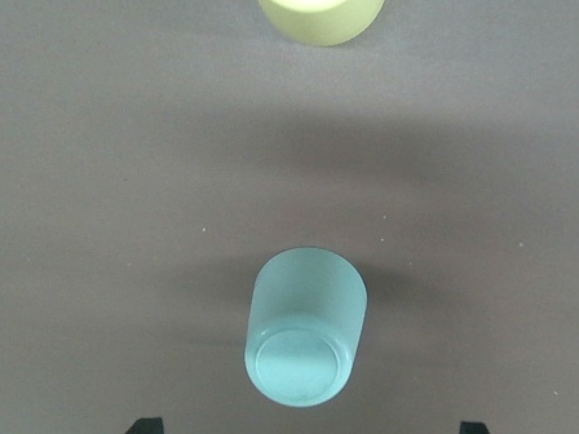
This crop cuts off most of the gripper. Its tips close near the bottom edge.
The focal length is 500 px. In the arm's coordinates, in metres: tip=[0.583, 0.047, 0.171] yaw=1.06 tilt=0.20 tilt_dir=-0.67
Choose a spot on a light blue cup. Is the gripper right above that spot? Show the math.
Light blue cup: pixel (308, 313)
Spot straight below the gripper: (336, 278)
Gap right in the picture ≈ -0.013 m
Gap up in the picture ≈ -0.004 m
Picture right, in the arm's axes = (cos(yaw), sin(yaw)) = (cos(1.06), sin(1.06)) = (0.489, 0.872)
Picture up, in the arm's axes = (-sin(yaw), cos(yaw)) = (-0.872, 0.489)
Move = gap right × picture right + gap up × picture up = -0.013 × (0.489, 0.872) + (-0.004) × (-0.872, 0.489) = (-0.003, -0.013) m
Goal = tip + move = (0.583, 0.047) + (-0.003, -0.013) = (0.580, 0.034) m
Length of the move = √((-0.003)² + (-0.013)²) = 0.013 m
Lined up (within 0.02 m)? 0.013 < 0.02, so yes
